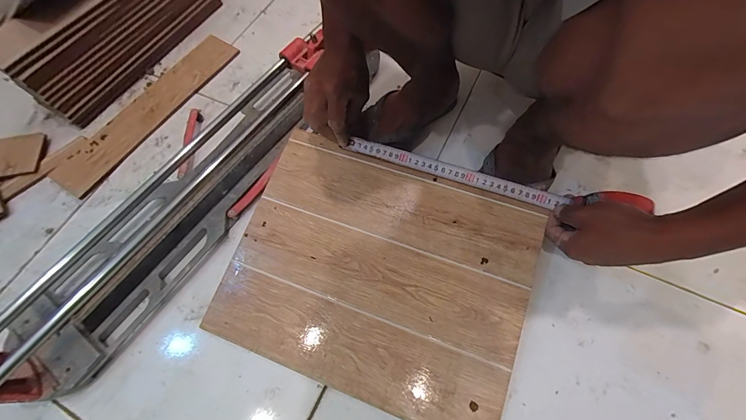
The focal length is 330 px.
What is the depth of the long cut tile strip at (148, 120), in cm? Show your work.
Endpoints: (63, 188), (223, 41)
Actual span ≈ 40.7 cm
Span in the image = √((223 − 63)² + (188 − 41)²) = 217 px
Depth = focal length × actual span / span in the image = 330 × 40.7 / 217 = 61.9 cm
